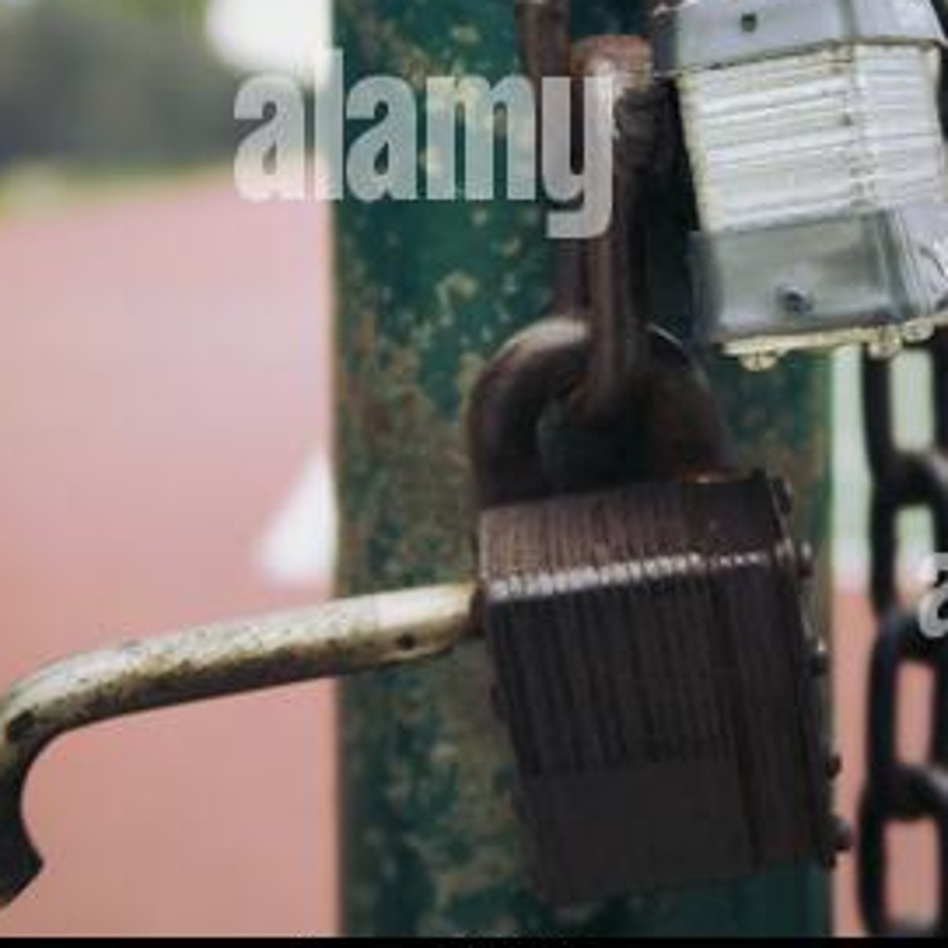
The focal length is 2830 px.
Operator: Before the grasp: does the rusty padlock at (648, 648) fit within a 8.7cm grip aperture?
(a) No
(b) Yes
Robot: (b) Yes
Operator: The rusty padlock at (648, 648) is how far from the camera?
(a) 108cm
(b) 32cm
(c) 59cm
Robot: (b) 32cm
